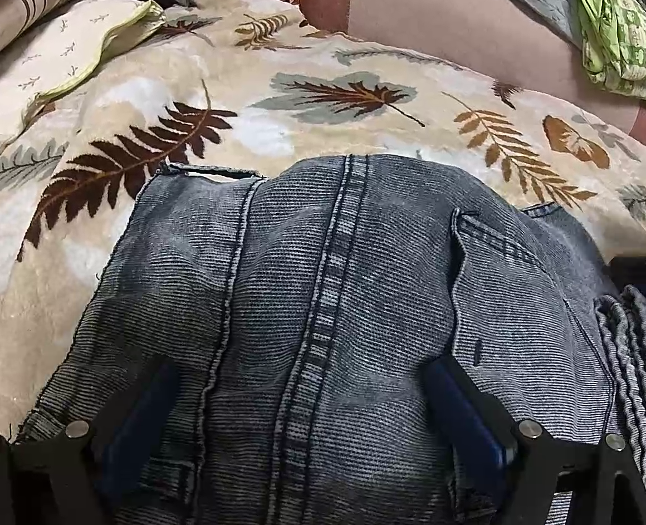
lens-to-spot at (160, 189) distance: 5.9 inches
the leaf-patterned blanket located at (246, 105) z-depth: 10.0 inches
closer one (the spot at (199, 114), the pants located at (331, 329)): The pants located at (331, 329)
